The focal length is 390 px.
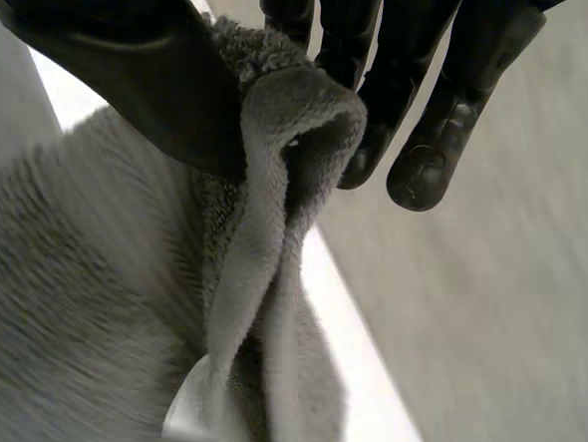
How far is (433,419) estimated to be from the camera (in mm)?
601

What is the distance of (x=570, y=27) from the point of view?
1.579 feet

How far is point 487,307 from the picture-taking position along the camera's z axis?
0.56 m

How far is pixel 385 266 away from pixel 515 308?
0.614 ft

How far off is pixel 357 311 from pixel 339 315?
0.05m

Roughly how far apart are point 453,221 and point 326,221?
198 millimetres

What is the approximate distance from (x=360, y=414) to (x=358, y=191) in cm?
32.0

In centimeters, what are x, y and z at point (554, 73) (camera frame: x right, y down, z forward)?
(33.4, -18.9, 49.4)

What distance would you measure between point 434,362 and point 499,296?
14.1 cm

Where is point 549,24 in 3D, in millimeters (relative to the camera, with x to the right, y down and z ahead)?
(327, -251, 491)

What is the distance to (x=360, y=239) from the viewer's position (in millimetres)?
633

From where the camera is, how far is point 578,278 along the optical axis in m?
0.50

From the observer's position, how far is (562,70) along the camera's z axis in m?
0.49

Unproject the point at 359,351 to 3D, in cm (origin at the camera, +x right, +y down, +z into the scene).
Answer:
(9.0, 18.0, 54.4)

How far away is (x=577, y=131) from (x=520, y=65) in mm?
111

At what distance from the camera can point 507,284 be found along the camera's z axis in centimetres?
54.1

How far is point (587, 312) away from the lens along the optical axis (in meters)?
0.50

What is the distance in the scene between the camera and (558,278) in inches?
20.14
